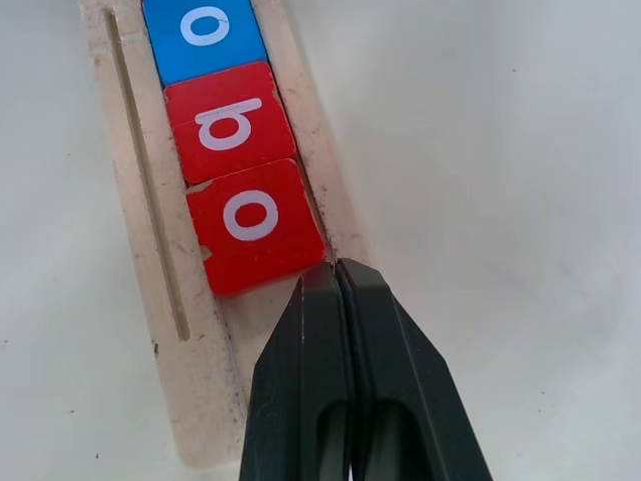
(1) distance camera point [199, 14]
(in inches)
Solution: 5in
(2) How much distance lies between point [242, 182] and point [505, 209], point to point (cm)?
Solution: 8cm
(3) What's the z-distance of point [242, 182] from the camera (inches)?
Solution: 4in
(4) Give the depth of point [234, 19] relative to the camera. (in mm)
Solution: 118mm
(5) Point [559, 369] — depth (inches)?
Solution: 4in
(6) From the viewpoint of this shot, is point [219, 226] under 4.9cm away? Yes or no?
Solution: no
